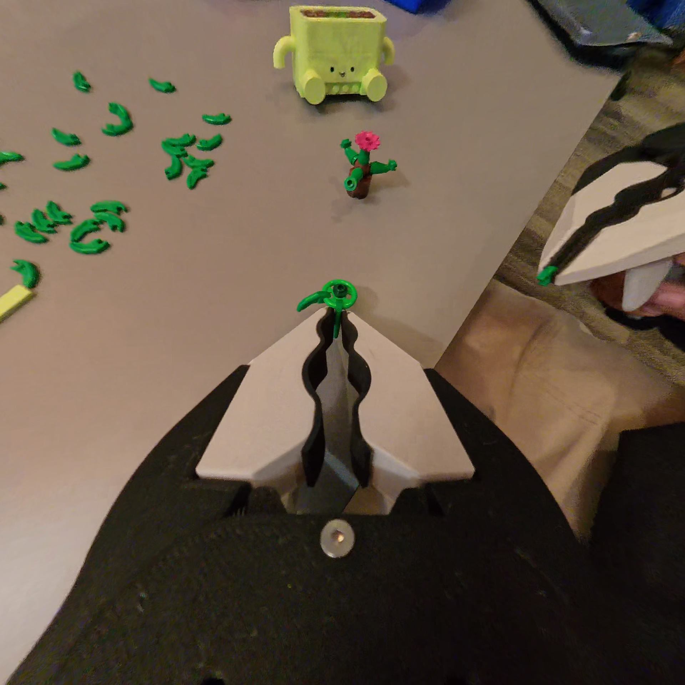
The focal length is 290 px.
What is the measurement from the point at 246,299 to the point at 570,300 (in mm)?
1235

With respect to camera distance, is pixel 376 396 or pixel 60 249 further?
pixel 60 249

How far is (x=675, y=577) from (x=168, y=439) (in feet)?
0.709

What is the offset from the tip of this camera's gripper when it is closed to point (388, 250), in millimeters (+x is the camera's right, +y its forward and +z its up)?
(31, 39, 47)

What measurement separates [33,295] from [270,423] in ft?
0.565

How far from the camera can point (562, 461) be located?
204 mm

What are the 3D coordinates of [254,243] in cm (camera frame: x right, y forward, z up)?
(-5.6, 18.1, 6.3)

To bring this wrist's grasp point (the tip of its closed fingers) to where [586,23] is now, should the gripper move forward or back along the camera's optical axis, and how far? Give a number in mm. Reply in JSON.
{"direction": "forward", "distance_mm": 139}

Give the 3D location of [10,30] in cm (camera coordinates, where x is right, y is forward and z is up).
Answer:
(-24.9, 21.6, 23.4)

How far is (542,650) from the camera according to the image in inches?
1.53

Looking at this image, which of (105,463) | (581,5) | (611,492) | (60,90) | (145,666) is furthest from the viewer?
(581,5)

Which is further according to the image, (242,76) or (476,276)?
(242,76)

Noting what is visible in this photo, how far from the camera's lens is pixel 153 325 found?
0.157 metres

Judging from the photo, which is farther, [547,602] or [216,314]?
[216,314]

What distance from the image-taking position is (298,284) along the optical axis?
17.5 cm

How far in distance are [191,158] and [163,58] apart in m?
0.112

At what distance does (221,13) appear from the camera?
254mm

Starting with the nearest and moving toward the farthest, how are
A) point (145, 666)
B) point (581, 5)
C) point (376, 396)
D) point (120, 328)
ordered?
point (145, 666) → point (376, 396) → point (120, 328) → point (581, 5)

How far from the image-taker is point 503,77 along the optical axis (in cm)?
27.3

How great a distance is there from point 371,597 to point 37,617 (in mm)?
158

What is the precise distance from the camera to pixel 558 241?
0.136m

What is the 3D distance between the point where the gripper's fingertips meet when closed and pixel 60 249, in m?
0.166

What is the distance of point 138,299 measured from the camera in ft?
0.525

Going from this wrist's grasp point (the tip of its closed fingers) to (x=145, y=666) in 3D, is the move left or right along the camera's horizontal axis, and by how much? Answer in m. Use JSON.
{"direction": "left", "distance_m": 0.026}

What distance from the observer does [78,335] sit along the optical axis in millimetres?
150

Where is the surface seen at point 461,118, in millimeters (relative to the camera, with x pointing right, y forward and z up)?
(101, 246, 191)

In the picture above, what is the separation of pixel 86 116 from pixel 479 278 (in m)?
0.291
